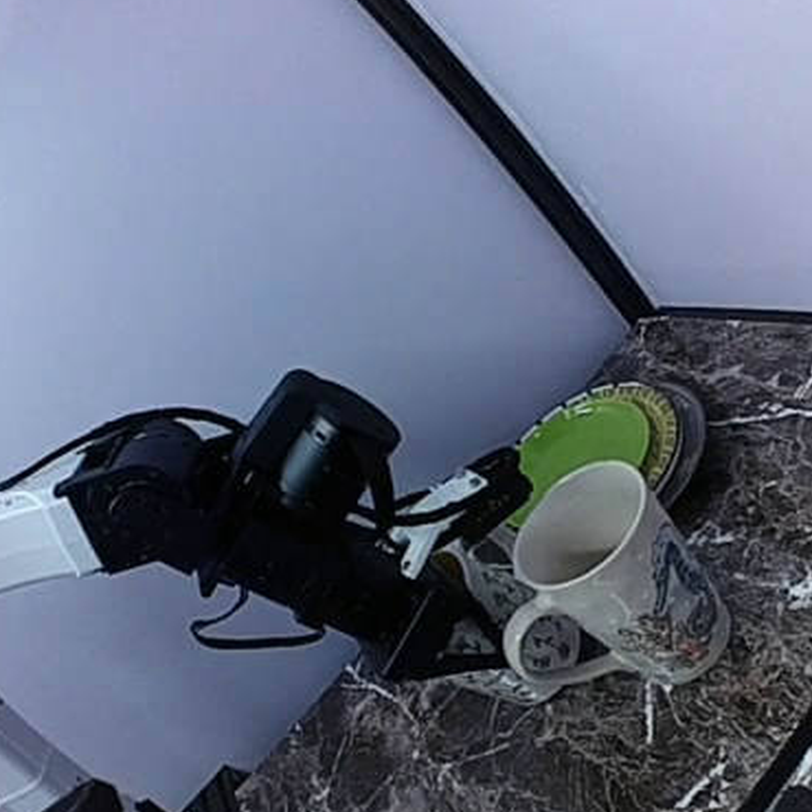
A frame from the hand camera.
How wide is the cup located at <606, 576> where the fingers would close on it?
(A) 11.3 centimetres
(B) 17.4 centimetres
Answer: A
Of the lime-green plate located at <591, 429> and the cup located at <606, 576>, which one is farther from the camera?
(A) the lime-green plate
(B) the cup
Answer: A
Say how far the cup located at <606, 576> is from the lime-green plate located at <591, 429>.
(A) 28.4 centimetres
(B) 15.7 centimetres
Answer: A
